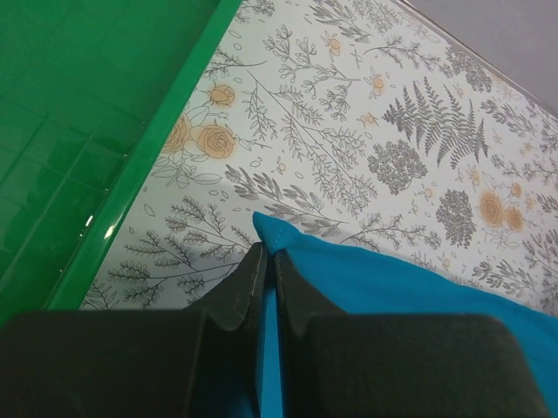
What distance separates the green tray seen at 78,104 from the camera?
222 millimetres
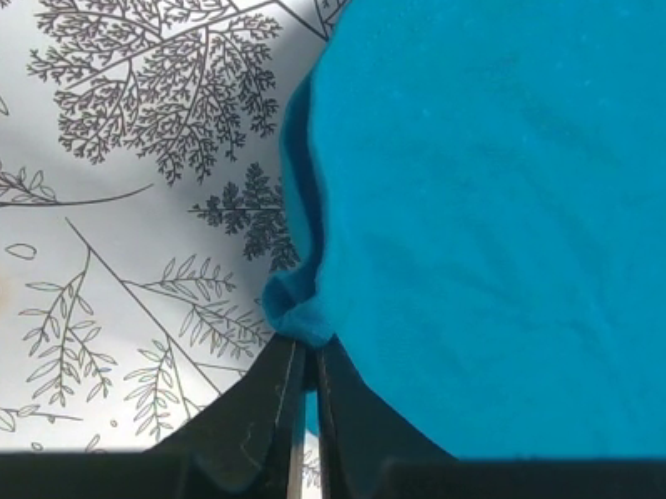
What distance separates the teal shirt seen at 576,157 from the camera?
235 millimetres
